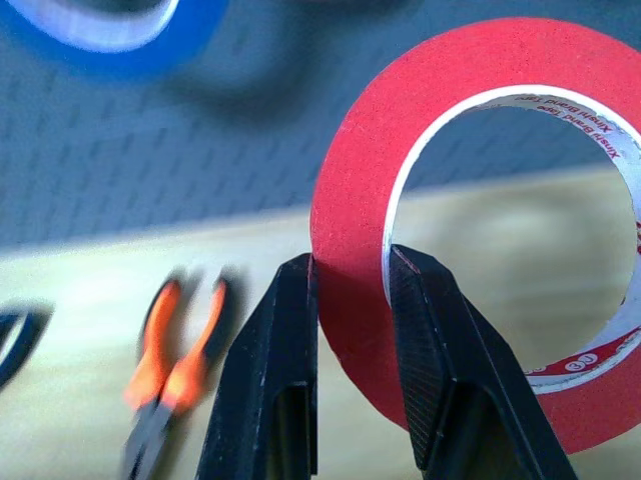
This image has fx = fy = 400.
(1) Which is nearer to the camera, would you say: the point at (292, 308) or the point at (628, 158)? Return JSON.
Solution: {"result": "point at (292, 308)"}
(2) Looking at this photo, what's the depth of the point at (530, 104), in centimetres? Return JSON.
Solution: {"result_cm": 11.1}
(3) Check whether the point at (221, 229) lies at a greater depth than the point at (366, 131). Return JSON.
Solution: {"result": true}
(4) The point at (292, 308) from the point at (592, 76), distance, in centimetres? Return JSON.
Solution: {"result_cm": 10.2}
(5) From the viewpoint of this shot, is the point at (147, 319) under 13 cm away? Return JSON.
Solution: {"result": false}
(6) From this vantage point, how far off is the point at (592, 76), in centimetres? Return JSON.
Solution: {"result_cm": 10.4}
(7) From the point at (221, 229), how far is the point at (147, 319), in centimetres? Return JSON.
Solution: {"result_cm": 9.0}
